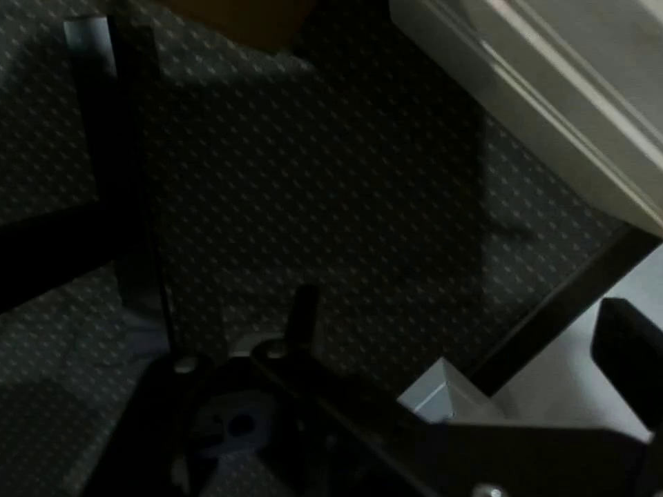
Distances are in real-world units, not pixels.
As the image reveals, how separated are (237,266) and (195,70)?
12.99 inches

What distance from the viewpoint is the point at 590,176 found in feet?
1.69

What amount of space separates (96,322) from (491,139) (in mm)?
769

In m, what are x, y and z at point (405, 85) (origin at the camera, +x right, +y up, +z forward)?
(0.115, 0.253, 0.783)

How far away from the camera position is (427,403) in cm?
66.2

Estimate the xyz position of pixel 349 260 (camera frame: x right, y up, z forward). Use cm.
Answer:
(3.2, -2.1, 87.8)

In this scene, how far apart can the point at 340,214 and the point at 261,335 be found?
0.27 m

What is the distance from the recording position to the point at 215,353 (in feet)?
3.14

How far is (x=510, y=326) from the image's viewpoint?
86.4 cm

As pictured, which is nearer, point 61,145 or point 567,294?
point 567,294

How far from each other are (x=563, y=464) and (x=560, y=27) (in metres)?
0.25

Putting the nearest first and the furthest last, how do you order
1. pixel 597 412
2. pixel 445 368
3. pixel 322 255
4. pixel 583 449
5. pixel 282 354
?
1. pixel 583 449
2. pixel 282 354
3. pixel 597 412
4. pixel 445 368
5. pixel 322 255

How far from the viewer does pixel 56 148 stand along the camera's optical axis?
89.6cm

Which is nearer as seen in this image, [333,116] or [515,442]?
[515,442]

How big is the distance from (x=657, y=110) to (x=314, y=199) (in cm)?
63.4

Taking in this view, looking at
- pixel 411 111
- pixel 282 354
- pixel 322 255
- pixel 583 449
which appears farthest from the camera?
pixel 322 255

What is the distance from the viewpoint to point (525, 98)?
1.423 feet

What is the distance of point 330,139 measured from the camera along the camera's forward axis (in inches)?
32.60

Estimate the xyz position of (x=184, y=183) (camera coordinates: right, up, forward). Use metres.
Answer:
(-0.247, 0.110, 0.881)

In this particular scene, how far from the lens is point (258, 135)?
0.84 meters

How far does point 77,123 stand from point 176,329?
1.275ft

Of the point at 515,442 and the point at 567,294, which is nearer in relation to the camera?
the point at 515,442

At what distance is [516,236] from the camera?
2.686ft
